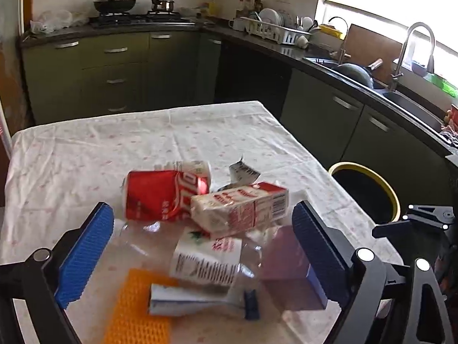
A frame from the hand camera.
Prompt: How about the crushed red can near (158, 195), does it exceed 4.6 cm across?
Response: yes

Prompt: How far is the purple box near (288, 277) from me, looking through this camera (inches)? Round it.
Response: ~7 in

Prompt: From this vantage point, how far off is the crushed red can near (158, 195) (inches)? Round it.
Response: ~11 in

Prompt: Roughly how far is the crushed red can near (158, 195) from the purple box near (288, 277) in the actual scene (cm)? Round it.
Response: ~18 cm

